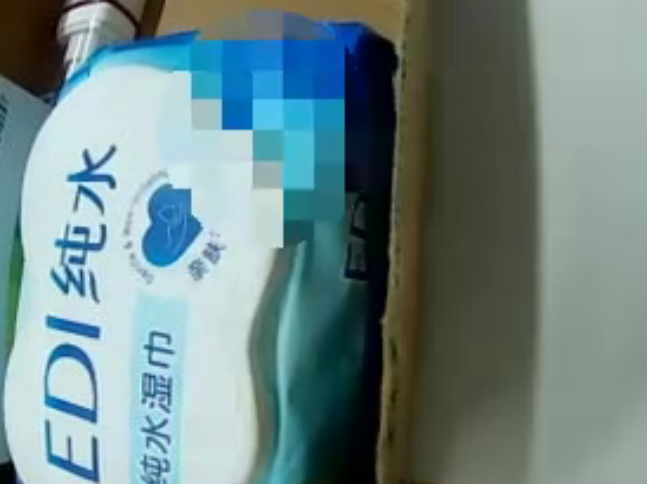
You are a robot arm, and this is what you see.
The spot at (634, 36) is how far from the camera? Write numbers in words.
five inches

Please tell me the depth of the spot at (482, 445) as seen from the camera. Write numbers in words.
five inches

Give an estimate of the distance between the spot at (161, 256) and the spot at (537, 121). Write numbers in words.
four inches

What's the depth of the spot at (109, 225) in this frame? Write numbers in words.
four inches

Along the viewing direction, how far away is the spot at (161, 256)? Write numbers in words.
four inches

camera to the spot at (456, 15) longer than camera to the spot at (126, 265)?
yes

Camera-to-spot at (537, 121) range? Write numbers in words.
five inches

